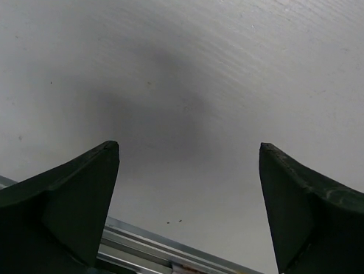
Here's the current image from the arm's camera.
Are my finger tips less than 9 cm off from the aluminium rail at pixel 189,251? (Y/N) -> N
